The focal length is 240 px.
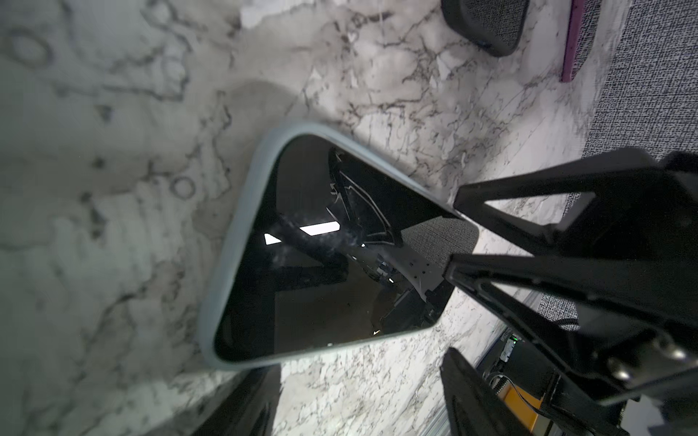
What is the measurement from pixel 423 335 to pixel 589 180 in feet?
0.450

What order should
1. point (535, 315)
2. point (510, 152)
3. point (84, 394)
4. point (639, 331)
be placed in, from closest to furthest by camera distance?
point (84, 394) < point (639, 331) < point (535, 315) < point (510, 152)

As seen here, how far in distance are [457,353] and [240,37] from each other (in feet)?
0.364

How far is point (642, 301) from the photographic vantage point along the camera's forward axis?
7.2 centimetres

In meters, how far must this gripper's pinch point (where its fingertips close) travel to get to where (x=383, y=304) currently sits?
0.029

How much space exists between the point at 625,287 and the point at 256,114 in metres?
0.123

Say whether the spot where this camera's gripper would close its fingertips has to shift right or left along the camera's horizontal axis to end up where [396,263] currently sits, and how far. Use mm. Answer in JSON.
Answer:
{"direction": "right", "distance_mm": 19}

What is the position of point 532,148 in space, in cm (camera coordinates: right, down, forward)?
(17.9, -7.3, 25.1)

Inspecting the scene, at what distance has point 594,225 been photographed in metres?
0.121

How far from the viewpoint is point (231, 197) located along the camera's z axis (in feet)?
0.230

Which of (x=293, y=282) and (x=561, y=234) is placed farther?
(x=561, y=234)

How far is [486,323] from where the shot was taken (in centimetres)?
31.2

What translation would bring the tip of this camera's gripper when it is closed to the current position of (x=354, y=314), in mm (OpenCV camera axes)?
(-1, -14, 10)

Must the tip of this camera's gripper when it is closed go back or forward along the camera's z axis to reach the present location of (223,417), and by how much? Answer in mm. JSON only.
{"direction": "back", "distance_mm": 32}

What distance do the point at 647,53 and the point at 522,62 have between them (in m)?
0.506

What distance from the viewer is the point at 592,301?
0.271 feet

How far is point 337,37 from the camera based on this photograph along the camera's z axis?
79mm

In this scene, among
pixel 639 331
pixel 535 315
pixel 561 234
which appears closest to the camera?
pixel 639 331

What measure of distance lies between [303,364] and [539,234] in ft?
0.468

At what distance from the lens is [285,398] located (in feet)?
0.349

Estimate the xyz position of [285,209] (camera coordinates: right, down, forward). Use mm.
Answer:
(-21, -4, 71)

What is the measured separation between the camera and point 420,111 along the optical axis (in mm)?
116

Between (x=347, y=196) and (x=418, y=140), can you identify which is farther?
(x=418, y=140)

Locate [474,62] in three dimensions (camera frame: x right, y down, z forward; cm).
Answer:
(6.5, -8.4, 13.6)

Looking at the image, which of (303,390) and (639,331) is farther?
(303,390)

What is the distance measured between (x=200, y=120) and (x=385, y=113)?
68mm

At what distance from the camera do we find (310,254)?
81 millimetres
